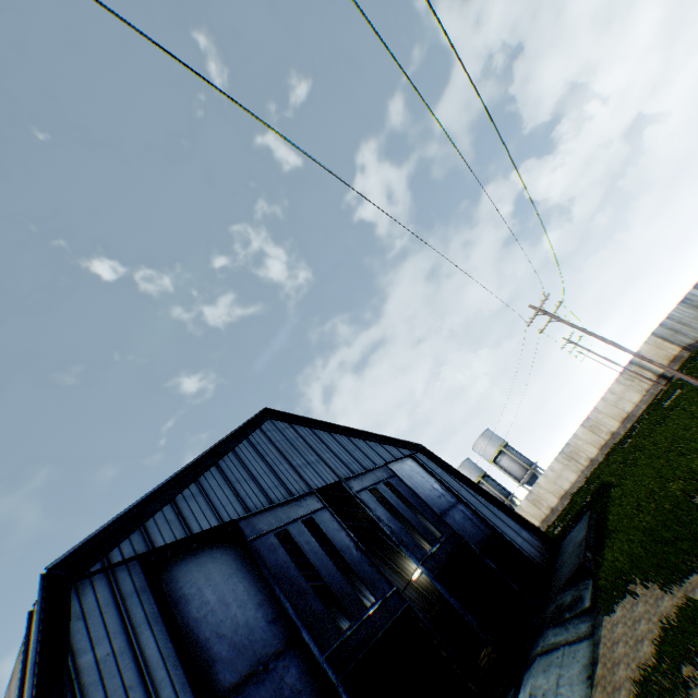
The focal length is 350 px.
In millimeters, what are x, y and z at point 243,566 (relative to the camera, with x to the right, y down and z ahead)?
(-3854, 7968, 12781)

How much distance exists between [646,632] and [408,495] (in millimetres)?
12121

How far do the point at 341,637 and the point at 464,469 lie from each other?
4583 centimetres

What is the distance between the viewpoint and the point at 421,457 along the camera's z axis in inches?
1046

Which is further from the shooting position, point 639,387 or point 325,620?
point 639,387

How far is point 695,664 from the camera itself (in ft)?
23.2

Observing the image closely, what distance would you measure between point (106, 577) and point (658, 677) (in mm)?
14071

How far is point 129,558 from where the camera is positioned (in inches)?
420

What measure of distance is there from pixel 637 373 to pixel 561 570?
24.8 meters

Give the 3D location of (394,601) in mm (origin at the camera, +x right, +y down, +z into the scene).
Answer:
(1774, 9896, 13680)

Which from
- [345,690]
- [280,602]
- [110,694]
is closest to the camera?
[110,694]

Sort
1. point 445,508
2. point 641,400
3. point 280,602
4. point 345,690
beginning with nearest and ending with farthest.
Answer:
1. point 345,690
2. point 280,602
3. point 445,508
4. point 641,400

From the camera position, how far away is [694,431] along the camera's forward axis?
15.6 metres

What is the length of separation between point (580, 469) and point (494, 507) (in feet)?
70.8

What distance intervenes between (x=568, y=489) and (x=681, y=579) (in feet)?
117

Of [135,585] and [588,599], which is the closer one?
[135,585]

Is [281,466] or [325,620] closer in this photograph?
[325,620]

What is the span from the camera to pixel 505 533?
880 inches

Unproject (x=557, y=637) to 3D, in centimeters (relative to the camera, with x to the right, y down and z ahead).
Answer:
(809, 1118, 1352)

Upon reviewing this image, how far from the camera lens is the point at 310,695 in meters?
10.2

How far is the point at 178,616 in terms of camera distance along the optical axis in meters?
10.4

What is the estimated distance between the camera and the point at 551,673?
11852mm

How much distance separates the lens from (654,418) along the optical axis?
1073 inches
